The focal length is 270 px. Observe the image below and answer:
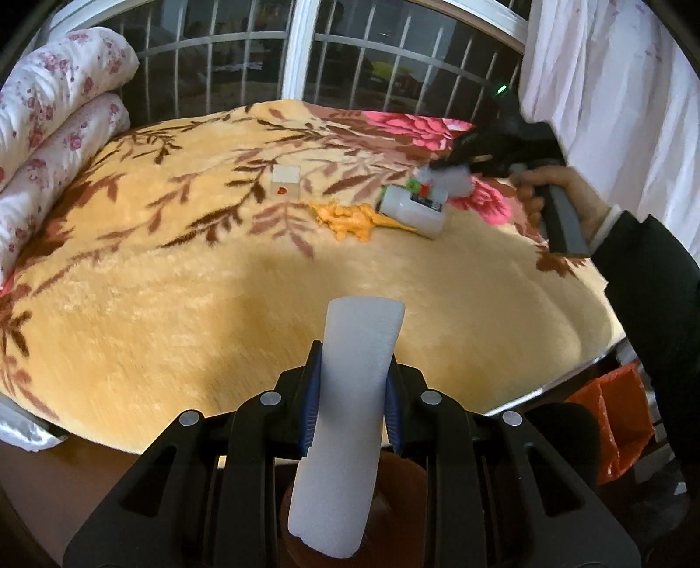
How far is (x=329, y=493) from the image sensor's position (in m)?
0.082

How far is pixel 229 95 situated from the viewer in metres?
0.584

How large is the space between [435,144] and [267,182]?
443 mm

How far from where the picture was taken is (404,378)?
3.65 inches

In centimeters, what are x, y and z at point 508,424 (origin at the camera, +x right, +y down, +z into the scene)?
(4.6, 4.1, 6.2)

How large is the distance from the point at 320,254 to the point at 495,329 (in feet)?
0.563

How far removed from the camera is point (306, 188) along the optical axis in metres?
0.342

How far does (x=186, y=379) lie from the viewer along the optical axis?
13.9 cm

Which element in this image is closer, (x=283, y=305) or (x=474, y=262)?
(x=283, y=305)

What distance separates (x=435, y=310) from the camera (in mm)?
210

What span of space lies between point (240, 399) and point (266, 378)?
22 millimetres

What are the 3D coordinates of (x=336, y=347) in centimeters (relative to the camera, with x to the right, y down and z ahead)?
(-0.6, 2.4, 10.1)

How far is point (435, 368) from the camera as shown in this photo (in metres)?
0.173

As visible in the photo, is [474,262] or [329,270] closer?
[329,270]

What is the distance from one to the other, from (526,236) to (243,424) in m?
0.493

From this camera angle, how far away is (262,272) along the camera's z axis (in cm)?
21.3

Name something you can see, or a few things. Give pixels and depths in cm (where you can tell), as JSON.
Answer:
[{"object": "white bottle", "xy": [414, 210], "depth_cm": 29.9}, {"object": "small white box", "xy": [285, 182], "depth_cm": 29.5}, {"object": "white curtain", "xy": [612, 79]}, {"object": "brown bin", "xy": [393, 476]}, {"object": "yellow floral blanket", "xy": [184, 306], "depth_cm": 17.2}, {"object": "orange toy dinosaur", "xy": [354, 218], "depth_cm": 29.0}]

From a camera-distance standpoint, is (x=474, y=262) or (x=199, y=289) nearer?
(x=199, y=289)
